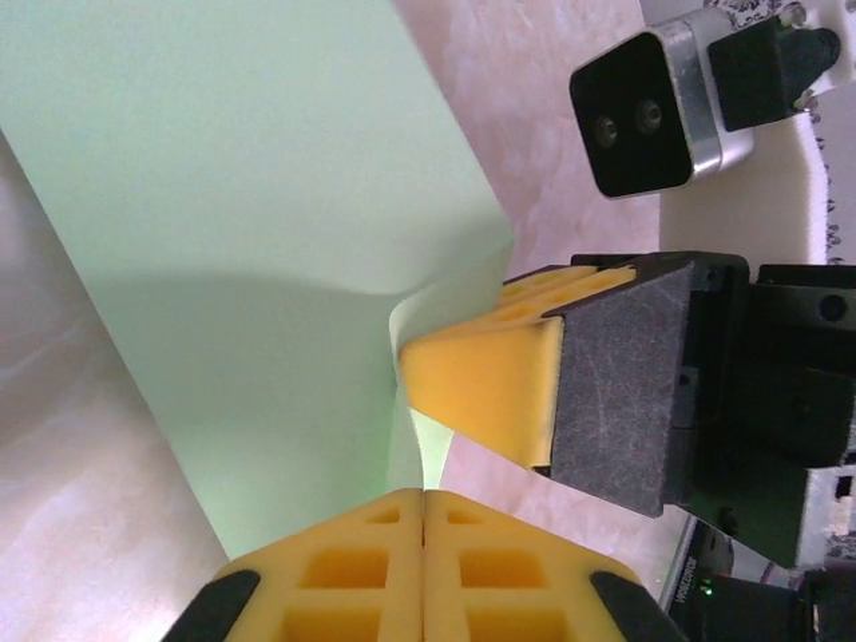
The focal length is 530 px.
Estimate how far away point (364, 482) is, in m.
0.137
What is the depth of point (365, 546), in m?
0.072
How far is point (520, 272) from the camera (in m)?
0.269
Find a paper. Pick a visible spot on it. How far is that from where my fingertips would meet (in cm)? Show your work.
Where the fingertips would meet: pixel (423, 517), depth: about 9.4 cm
Paper: pixel (254, 173), depth: about 12.5 cm
Forward = object depth - fingertip depth = 12.5 - 9.4 = 3.1 cm
Right of the fingertips: about -4.0 cm
Down from the fingertips: about -7.1 cm
Total distance = sqrt(forward^2 + right^2 + down^2) = sqrt(3.1^2 + (-4.0)^2 + (-7.1)^2) = 8.7 cm
